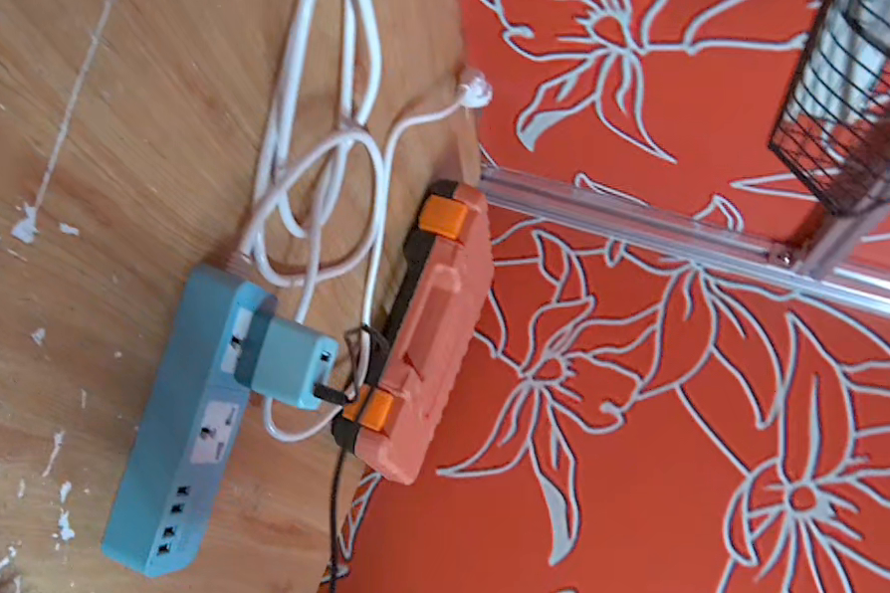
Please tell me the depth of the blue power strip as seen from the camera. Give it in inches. Approx. 13.9 inches
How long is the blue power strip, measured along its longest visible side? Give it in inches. Approx. 6.1 inches
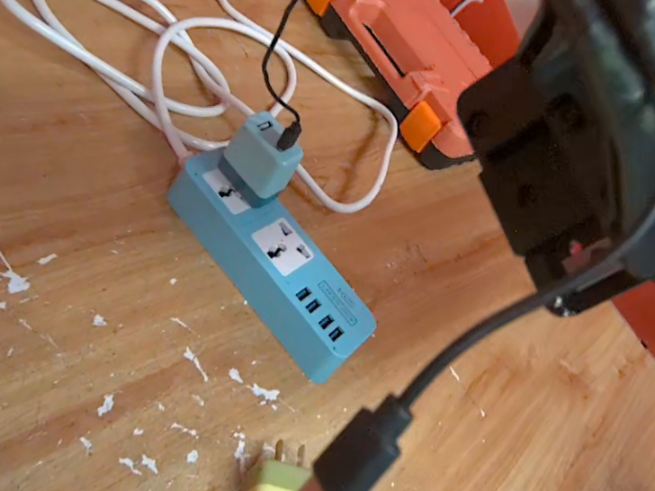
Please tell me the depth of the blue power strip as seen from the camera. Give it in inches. Approx. 14.9 inches
